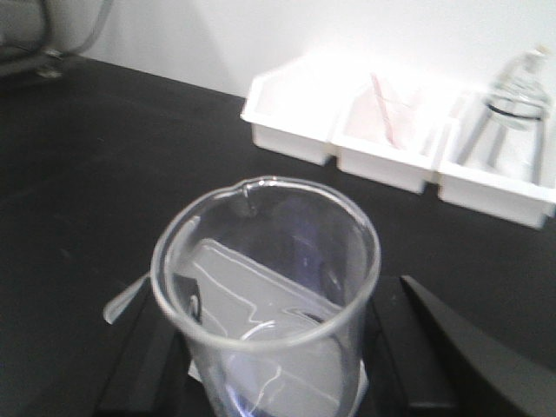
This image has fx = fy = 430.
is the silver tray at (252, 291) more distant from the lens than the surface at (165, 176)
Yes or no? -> No
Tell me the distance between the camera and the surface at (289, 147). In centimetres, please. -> ~71.5 centimeters
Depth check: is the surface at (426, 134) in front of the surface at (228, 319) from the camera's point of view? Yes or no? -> No
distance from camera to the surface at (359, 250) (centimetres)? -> ~11.4 centimeters
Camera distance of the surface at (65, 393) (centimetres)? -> ~7.2 centimeters
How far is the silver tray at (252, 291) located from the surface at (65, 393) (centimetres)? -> ~7.2 centimeters
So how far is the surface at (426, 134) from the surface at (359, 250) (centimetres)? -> ~69.8 centimeters
